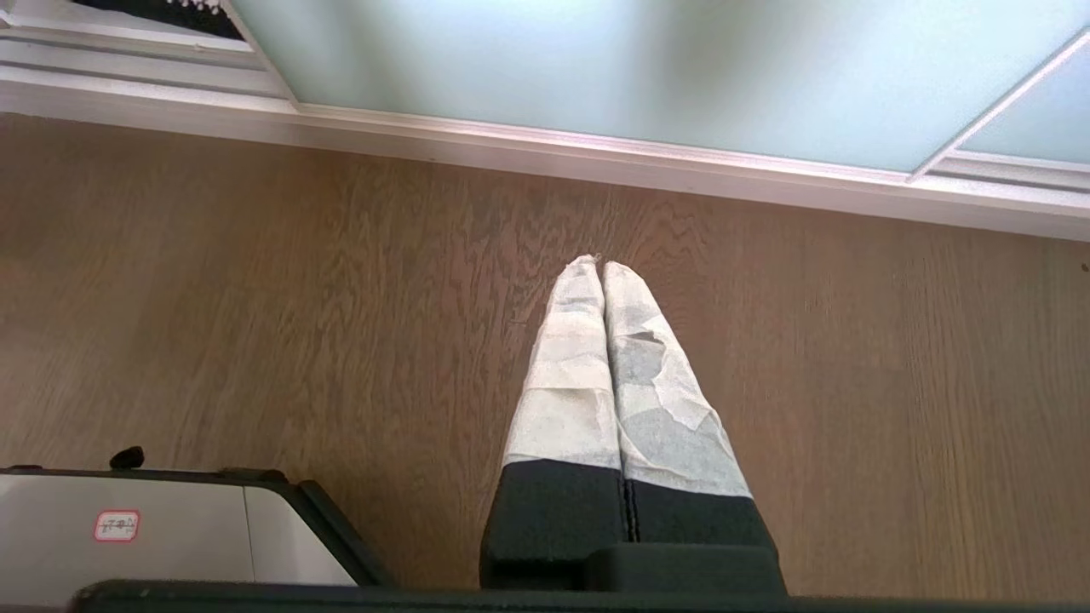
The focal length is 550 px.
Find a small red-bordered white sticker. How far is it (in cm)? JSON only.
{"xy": [119, 520], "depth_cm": 42.4}
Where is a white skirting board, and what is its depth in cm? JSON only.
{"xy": [966, 203], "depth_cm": 72.3}
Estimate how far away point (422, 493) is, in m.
0.678
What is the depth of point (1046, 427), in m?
0.713
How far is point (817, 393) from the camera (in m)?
0.716
